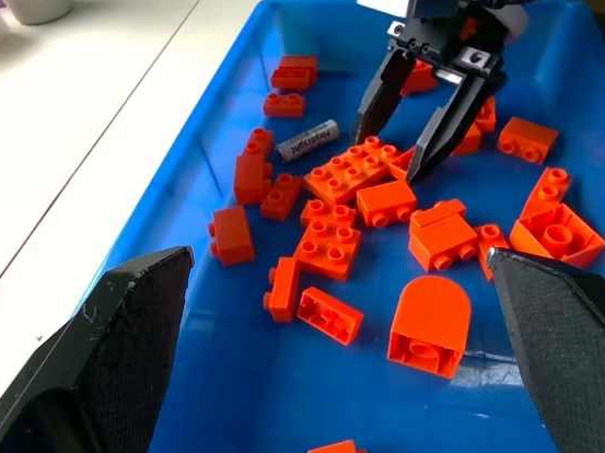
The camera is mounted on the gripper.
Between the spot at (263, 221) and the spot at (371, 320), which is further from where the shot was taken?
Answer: The more distant is the spot at (263, 221).
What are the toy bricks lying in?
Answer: A blue plastic tray.
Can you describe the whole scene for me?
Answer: Orange-red toy bricks of various shapes are scattered in a blue plastic tray, along with a small grey cylinder that looks like a battery. Two dark gripper fingers show at the lower left and right edges, and another black gripper reaches in from the top. A pale surface is visible to the left of the tray.
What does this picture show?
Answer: A robotic gripper reaches into a blue tray of orange-red toy bricks, with one small grey cylinder among them.
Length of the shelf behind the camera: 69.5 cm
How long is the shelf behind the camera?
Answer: 69.5 cm
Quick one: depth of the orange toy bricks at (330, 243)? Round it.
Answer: Looks like 23 cm.
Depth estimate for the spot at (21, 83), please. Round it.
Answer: Somewhere near 39 cm.
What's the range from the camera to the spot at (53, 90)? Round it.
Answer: That's 38 cm.
